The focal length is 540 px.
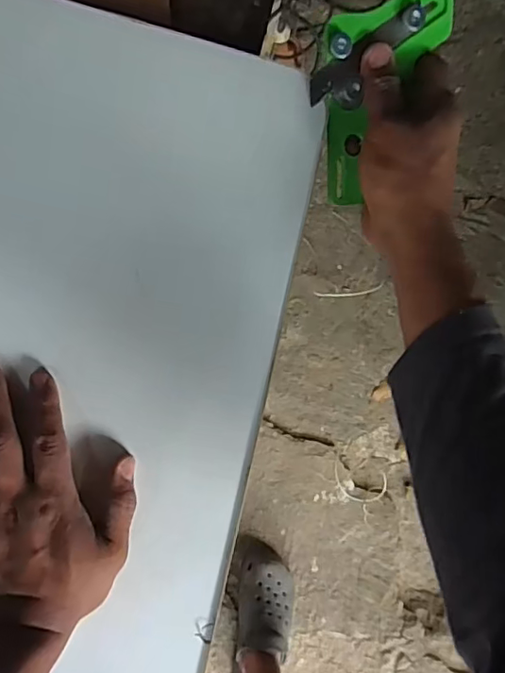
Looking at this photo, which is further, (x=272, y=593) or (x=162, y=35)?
(x=272, y=593)

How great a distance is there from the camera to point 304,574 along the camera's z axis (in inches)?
47.19

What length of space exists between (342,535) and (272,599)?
224 mm

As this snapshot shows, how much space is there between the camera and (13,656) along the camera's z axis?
12.28 inches

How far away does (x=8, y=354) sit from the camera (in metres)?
0.368

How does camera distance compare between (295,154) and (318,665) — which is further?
(318,665)

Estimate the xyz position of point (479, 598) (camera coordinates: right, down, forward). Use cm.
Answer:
(12.3, 14.3, 29.3)

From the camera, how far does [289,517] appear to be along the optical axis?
47.59 inches

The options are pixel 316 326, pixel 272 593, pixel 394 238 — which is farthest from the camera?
pixel 316 326

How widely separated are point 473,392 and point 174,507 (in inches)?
8.79

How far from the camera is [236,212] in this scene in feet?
1.302

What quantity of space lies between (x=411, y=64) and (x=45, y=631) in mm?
458

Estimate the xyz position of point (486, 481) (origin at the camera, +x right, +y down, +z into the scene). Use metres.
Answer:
(0.131, 0.081, 0.301)

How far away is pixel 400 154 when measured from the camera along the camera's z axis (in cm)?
35.6

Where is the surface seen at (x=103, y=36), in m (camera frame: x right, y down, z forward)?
(-0.104, -0.210, 0.376)

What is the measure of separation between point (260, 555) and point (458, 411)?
930 millimetres

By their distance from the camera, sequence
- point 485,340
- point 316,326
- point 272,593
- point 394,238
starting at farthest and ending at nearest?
1. point 316,326
2. point 272,593
3. point 394,238
4. point 485,340

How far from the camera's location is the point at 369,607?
121.1 centimetres

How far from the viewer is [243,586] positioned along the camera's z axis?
1130mm

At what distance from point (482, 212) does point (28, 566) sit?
1.256 metres

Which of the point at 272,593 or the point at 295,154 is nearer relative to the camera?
the point at 295,154

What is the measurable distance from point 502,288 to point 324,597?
830 mm

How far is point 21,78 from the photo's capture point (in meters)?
0.374
